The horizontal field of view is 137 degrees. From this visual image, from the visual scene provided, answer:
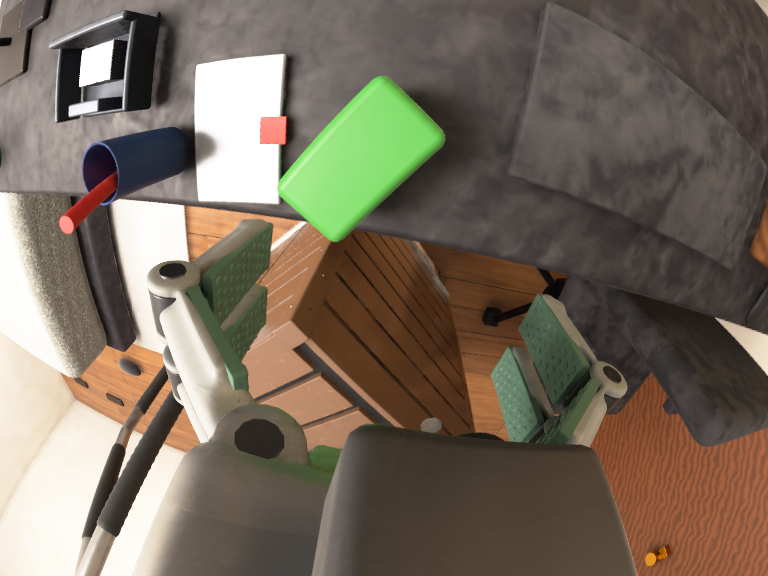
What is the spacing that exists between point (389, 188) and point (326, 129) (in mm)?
72

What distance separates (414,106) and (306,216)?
13.2 centimetres

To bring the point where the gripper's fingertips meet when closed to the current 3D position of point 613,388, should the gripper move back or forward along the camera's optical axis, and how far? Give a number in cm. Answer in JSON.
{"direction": "back", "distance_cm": 5.6}

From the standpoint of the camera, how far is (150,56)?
24.8 centimetres

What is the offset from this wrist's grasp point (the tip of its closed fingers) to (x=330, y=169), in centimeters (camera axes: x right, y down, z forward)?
(-5.0, -10.7, 11.5)

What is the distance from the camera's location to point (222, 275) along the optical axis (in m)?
0.085

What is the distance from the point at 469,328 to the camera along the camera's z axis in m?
1.356

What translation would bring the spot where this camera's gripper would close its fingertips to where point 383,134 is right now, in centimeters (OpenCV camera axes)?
(-0.6, -13.0, 9.9)

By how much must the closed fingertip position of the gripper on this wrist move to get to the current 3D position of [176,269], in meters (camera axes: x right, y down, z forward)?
(-0.062, -0.014, -0.060)

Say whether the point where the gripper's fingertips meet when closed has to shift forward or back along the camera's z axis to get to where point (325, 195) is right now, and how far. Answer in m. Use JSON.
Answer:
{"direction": "forward", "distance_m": 0.126}

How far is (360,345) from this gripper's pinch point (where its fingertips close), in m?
0.282

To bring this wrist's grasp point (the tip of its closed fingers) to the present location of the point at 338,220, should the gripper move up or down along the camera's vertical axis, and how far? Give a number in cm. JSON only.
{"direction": "up", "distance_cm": 6.8}

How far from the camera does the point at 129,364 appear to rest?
5.291ft

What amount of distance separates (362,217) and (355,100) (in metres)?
0.101

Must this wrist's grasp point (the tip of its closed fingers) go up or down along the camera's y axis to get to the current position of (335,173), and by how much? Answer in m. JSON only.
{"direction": "up", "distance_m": 0.104}

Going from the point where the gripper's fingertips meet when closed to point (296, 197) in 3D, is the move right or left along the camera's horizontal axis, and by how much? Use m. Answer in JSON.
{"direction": "left", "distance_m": 0.081}

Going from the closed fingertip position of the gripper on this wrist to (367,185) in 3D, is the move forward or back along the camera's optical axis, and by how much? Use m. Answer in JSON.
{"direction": "forward", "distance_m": 0.121}

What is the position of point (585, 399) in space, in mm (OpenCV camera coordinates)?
(56, 31, 74)

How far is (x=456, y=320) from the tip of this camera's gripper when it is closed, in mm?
1246

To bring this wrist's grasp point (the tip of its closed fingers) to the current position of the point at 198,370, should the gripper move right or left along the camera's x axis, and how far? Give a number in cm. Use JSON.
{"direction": "left", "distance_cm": 4.4}
